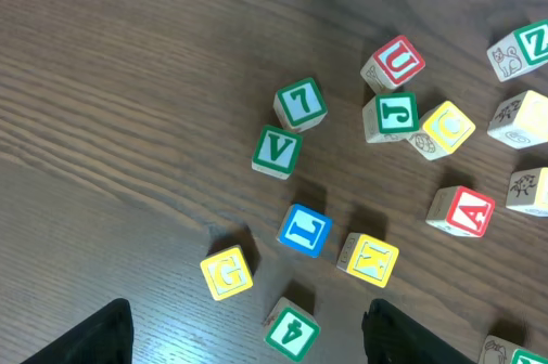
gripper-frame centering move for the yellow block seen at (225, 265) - Left by 0.5 in; down by 3.3 in.
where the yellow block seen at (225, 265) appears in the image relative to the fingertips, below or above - Above.
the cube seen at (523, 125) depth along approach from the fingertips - 7.2 in.
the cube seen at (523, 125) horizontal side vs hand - Right.
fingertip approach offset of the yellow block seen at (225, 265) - 5.2 in.
